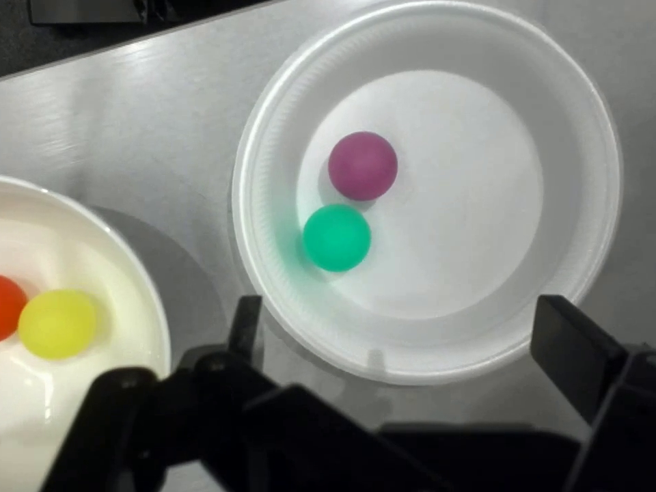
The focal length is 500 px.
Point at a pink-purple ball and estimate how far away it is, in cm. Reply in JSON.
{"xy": [361, 165], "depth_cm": 27.8}
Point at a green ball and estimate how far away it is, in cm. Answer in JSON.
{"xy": [337, 227], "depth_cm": 28.7}
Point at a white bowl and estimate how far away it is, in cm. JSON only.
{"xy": [437, 74], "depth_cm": 30.1}
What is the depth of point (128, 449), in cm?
8.9
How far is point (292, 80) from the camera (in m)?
0.28
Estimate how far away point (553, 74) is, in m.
0.28
